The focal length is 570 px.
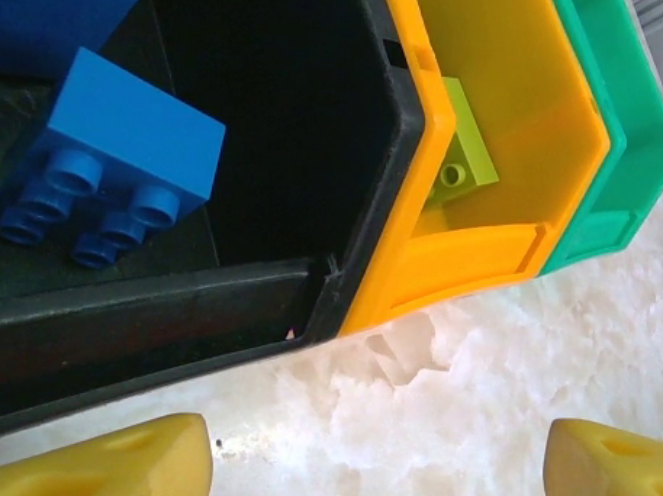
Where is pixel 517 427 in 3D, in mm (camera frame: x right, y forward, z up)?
(84, 254, -81)

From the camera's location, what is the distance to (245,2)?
0.151m

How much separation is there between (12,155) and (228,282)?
0.186ft

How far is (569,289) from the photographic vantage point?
330 mm

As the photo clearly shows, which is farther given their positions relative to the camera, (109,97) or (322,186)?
(322,186)

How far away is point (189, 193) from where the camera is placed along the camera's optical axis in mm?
119

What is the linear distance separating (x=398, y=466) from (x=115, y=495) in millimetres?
148

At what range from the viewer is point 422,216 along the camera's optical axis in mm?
249

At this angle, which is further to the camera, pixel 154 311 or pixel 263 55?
pixel 263 55

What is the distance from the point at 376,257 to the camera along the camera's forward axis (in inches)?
5.74

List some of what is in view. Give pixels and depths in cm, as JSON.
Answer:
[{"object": "orange bin", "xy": [499, 58], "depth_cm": 23.0}, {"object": "black bin", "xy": [267, 87], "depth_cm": 14.9}]

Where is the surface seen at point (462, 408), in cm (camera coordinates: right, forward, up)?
(5.4, 23.2, -6.6)

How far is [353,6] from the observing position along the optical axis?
0.127 metres

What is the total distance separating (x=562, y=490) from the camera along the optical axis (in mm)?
85

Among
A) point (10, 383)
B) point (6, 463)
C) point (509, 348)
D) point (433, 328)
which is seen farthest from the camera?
point (509, 348)

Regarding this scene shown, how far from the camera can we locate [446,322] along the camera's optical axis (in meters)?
0.242

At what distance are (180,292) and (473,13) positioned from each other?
18.6 cm

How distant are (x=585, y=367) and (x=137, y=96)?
0.943ft
